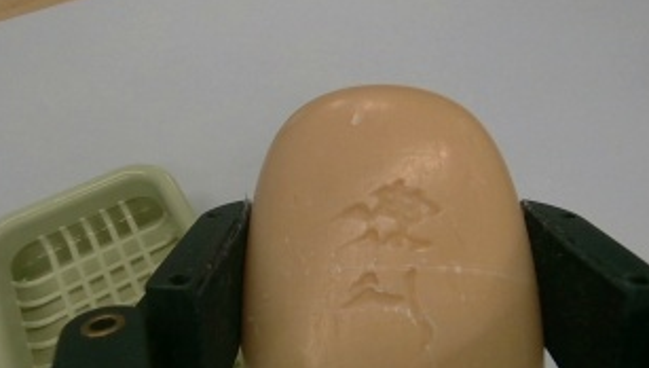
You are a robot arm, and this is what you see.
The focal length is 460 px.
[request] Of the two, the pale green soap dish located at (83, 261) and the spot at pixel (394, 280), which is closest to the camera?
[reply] spot at pixel (394, 280)
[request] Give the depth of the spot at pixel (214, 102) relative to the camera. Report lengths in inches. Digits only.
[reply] 11.0
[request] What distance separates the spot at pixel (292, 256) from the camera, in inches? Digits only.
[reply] 3.1
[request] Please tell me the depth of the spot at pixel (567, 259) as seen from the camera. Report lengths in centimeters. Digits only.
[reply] 7.6
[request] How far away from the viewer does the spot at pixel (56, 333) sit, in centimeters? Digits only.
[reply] 17.8
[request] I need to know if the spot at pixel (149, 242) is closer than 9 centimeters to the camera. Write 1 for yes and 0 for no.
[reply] 0
